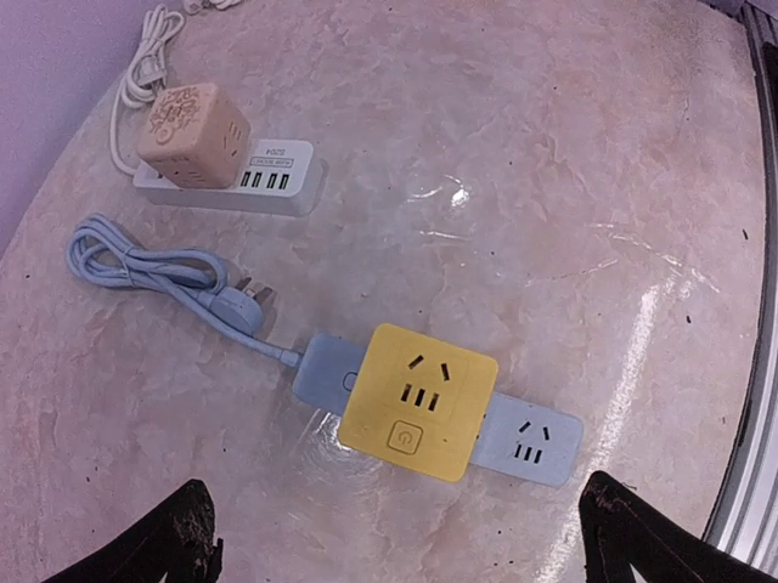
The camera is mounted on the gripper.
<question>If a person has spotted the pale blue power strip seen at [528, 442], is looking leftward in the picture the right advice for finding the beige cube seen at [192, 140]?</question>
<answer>yes</answer>
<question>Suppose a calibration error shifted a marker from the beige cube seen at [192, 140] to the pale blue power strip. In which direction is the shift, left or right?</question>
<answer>right</answer>
